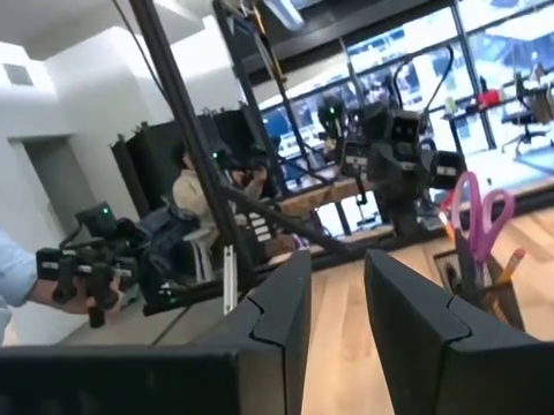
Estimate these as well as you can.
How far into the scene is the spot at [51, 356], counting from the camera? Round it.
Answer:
Looks like 4 centimetres.
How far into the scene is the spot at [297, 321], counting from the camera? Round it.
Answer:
Looks like 7 centimetres.
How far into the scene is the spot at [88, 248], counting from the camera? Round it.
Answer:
Looks like 81 centimetres.
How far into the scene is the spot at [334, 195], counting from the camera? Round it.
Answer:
Looks like 169 centimetres.
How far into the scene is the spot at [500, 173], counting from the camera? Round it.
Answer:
Looks like 365 centimetres.
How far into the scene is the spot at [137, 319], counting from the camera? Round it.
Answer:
Looks like 91 centimetres.
